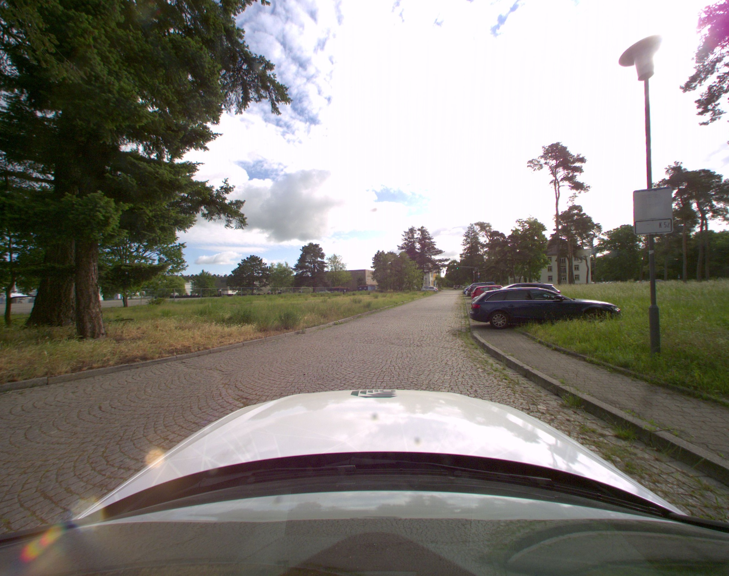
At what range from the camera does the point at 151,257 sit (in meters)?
26.4

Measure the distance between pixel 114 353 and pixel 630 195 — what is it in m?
10.9

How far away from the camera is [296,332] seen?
10237 millimetres

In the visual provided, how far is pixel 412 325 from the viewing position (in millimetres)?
11018

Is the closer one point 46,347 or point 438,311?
point 46,347

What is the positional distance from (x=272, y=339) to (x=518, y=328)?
26.8ft

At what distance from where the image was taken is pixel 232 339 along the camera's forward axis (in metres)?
8.40

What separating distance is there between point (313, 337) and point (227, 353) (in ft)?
8.53

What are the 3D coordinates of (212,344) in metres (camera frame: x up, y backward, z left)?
(-1.64, -7.75, 4.47)

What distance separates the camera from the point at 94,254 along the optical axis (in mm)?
7145

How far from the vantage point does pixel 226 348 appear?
7745mm

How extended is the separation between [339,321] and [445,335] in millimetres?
6102

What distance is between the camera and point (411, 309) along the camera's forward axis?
742 inches

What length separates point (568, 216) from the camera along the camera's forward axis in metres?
57.4

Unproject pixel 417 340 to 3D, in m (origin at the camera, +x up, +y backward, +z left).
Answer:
(-1.56, -8.01, -1.40)

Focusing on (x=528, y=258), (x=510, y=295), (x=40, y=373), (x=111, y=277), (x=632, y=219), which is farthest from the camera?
(x=528, y=258)

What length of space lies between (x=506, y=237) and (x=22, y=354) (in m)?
68.8

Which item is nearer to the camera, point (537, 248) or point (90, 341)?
point (90, 341)

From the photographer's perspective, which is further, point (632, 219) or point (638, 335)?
point (638, 335)

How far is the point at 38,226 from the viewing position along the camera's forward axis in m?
5.86

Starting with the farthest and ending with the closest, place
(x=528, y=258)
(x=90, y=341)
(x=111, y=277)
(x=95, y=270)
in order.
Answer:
(x=528, y=258), (x=111, y=277), (x=95, y=270), (x=90, y=341)

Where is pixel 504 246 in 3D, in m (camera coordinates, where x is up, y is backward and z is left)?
(8.71, -60.36, -29.85)

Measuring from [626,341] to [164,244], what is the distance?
39.4ft
